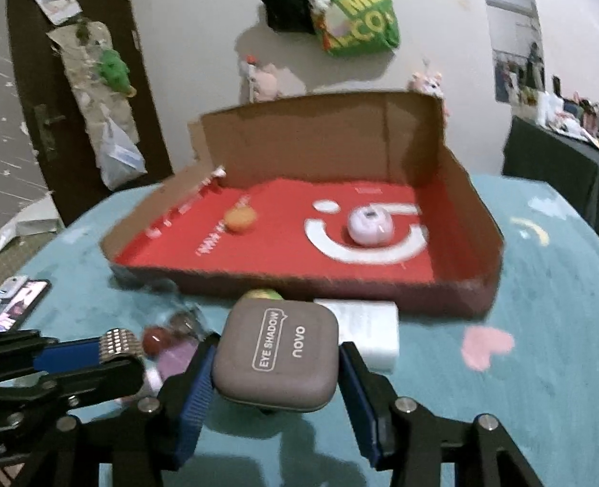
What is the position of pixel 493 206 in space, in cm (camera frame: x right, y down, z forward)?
(27.3, -5.8, 34.6)

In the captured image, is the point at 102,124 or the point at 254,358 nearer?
the point at 254,358

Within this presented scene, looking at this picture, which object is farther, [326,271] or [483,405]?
[326,271]

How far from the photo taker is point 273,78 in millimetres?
1176

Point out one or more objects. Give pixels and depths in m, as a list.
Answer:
- grey-brown eye shadow case (276,361): 0.096 m

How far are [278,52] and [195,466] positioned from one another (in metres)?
1.439

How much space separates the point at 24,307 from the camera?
262 mm

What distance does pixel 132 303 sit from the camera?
0.261 meters

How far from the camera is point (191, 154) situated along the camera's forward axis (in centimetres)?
154.0

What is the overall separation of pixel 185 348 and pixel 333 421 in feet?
0.369

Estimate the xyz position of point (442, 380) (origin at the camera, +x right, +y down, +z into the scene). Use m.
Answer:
(0.095, 0.085, 0.159)

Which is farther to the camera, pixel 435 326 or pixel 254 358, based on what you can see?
pixel 435 326

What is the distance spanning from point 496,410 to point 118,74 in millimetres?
1556

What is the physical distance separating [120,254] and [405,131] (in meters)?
0.385

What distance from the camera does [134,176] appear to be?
1169mm

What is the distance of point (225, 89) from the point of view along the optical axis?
51.09 inches

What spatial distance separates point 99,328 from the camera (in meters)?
0.231

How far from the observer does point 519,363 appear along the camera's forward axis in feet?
0.502
